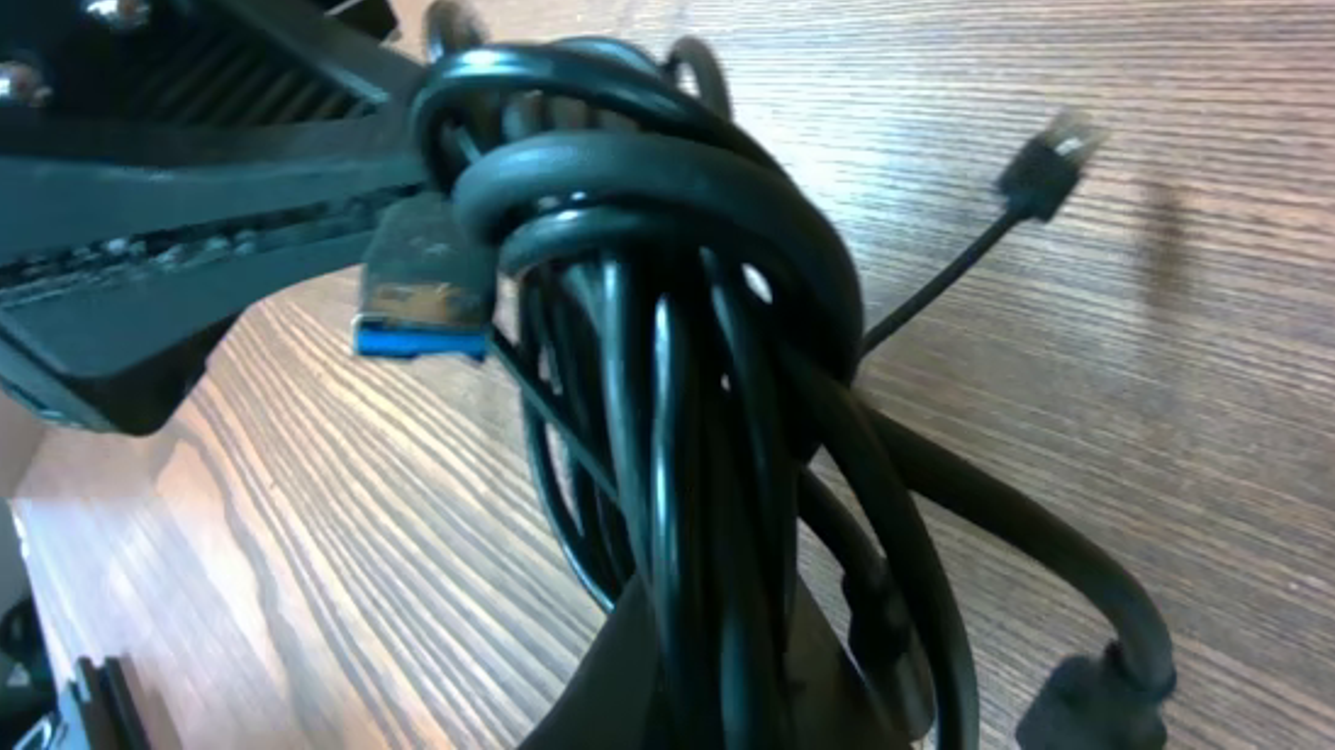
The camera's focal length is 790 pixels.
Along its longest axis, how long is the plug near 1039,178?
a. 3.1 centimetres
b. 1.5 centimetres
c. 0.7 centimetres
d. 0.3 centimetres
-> a.
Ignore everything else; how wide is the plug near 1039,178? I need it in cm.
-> 1.6 centimetres
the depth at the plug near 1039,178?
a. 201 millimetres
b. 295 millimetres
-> a.
